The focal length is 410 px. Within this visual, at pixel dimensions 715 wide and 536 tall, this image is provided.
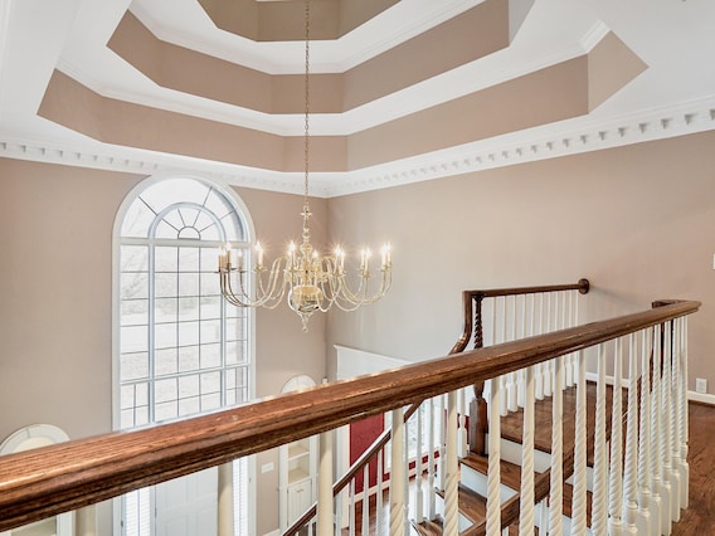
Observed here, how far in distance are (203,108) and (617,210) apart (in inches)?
168

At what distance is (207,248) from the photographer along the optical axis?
5.47 meters

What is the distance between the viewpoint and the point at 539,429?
2721mm

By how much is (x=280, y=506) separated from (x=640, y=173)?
5.67 m

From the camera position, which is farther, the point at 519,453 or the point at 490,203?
the point at 490,203

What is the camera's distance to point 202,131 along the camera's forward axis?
4.63m

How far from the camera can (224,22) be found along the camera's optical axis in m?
3.76

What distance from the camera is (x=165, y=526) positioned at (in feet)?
16.3

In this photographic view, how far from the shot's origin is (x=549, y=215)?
396 cm

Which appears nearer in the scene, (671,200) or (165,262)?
(671,200)

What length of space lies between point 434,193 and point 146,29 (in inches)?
131

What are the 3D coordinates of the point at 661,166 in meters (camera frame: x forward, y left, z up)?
(3.30, -2.47, 0.82)

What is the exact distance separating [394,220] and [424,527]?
373 centimetres

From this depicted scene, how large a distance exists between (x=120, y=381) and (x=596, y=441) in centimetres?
499

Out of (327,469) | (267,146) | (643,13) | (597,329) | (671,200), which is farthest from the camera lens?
(267,146)

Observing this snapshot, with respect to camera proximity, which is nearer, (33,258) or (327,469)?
(327,469)

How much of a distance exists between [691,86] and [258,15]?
3.65 m

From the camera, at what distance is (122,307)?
484cm

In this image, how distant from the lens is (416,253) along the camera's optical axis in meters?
5.21

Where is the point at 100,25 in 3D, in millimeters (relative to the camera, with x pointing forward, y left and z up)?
(3015, 1865, 1758)

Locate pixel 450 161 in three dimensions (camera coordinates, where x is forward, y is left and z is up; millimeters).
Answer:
(4714, -1068, 1223)

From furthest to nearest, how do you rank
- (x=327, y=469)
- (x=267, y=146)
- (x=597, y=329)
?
1. (x=267, y=146)
2. (x=597, y=329)
3. (x=327, y=469)

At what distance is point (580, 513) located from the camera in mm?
1138
